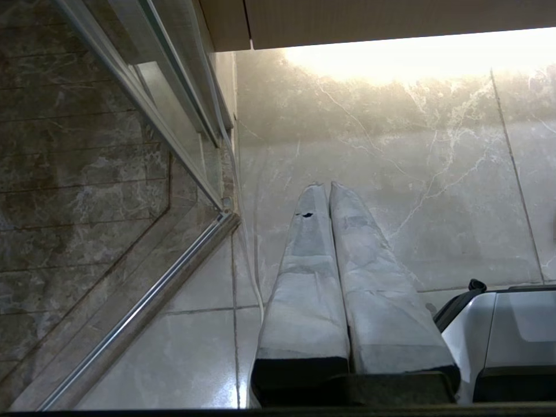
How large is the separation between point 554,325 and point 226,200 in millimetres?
540

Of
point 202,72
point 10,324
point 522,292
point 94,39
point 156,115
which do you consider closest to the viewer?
point 94,39

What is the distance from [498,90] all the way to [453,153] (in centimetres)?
18.9

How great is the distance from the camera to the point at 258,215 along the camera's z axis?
754mm

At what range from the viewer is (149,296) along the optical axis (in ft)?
2.194

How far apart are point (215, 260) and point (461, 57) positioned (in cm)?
70.0

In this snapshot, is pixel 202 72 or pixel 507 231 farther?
pixel 507 231

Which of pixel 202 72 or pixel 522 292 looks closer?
pixel 522 292

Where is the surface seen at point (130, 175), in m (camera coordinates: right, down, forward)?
(-0.291, -0.064, 0.756)

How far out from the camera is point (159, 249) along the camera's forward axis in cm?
70.3

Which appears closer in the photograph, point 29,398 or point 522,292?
point 522,292

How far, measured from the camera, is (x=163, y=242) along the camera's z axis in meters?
0.707

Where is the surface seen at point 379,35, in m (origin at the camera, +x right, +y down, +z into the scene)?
(0.154, -0.264, 0.573)

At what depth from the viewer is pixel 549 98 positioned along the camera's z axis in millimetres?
795

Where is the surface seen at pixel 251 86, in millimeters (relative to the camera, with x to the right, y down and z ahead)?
(-58, -268, 837)

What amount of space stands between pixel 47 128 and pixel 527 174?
0.989 meters

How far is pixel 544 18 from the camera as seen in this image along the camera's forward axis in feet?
1.928

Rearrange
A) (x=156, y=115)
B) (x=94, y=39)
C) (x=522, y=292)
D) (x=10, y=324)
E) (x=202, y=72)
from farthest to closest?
1. (x=10, y=324)
2. (x=202, y=72)
3. (x=522, y=292)
4. (x=156, y=115)
5. (x=94, y=39)

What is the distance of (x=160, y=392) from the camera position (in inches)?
26.02

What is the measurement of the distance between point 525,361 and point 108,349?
62.8cm

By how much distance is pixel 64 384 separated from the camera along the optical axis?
2.102ft

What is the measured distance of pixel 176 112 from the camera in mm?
499

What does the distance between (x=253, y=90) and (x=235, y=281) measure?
1.367 feet
